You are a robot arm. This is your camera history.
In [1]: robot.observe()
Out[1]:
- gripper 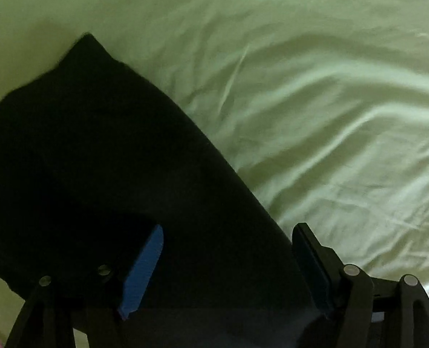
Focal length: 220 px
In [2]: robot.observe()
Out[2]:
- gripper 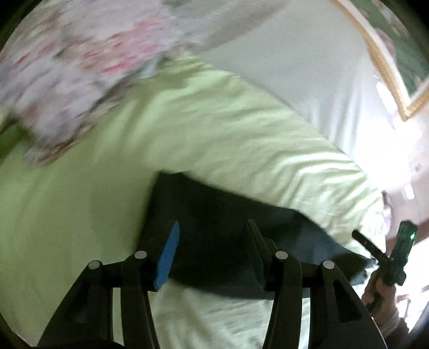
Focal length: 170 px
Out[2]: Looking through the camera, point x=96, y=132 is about 21.9 cm away.
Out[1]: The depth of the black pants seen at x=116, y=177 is 13.1 cm.
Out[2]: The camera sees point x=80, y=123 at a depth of 20.4 cm.
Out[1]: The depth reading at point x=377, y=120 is 14.5 cm.
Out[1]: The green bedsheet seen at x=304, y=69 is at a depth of 12.7 cm.
